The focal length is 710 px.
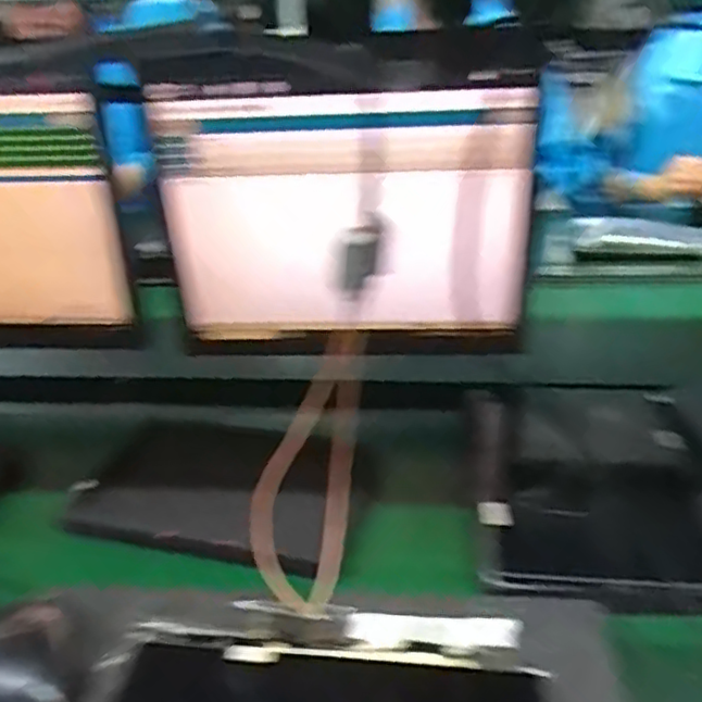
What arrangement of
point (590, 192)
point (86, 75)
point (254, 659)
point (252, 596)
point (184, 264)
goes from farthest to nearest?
1. point (590, 192)
2. point (184, 264)
3. point (86, 75)
4. point (252, 596)
5. point (254, 659)

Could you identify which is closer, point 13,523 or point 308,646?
point 308,646

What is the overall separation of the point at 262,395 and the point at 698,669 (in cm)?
48.6

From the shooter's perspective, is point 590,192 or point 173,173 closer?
point 173,173

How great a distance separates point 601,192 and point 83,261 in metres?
1.020

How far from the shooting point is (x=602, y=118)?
1.321m

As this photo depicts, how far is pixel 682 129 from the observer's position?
140.0 cm

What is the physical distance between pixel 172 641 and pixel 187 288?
0.406 m

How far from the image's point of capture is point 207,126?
642 millimetres

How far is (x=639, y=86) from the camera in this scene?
129.7 centimetres

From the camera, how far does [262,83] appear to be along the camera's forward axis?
629mm

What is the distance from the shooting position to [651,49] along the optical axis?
1267 millimetres

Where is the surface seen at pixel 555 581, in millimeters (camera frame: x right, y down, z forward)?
(144, 163, 498)

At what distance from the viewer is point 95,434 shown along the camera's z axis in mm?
735

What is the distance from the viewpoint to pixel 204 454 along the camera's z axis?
0.734 meters

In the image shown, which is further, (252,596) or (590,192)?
(590,192)

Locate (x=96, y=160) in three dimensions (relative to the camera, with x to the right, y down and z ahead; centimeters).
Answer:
(-25.5, -19.1, 70.9)

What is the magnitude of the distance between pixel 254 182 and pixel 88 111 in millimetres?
175

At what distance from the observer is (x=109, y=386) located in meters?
0.782

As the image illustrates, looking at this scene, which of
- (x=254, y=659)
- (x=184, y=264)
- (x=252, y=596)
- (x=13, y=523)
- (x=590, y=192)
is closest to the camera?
(x=254, y=659)

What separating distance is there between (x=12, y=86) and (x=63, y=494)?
357 millimetres

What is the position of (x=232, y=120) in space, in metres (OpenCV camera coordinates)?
(-0.109, -0.211, 0.646)

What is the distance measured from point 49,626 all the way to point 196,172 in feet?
1.348
